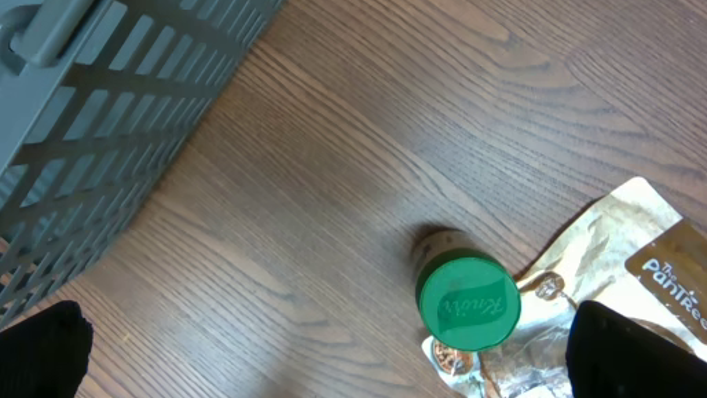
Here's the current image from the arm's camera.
To be in line with the green-lidded jar located at (465, 287), the fingertips should slide 11 cm right.
The green-lidded jar located at (465, 287) appears at a camera distance of 30 cm.
